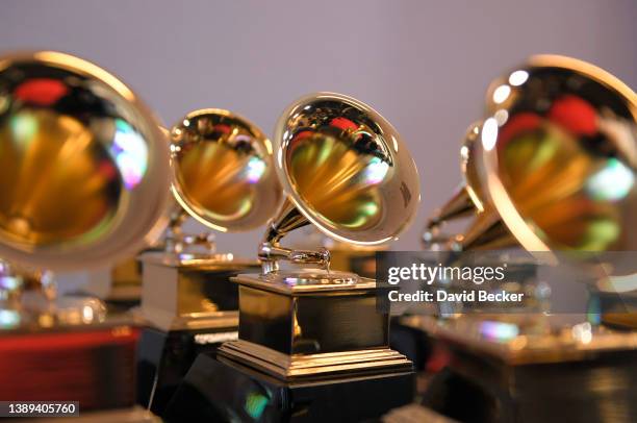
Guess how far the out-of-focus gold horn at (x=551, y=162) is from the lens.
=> 75.7 cm.
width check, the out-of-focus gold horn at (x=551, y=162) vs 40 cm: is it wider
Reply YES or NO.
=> NO.
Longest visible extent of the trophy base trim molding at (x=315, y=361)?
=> 14.3 cm.
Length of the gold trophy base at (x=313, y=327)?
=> 13.3 cm.
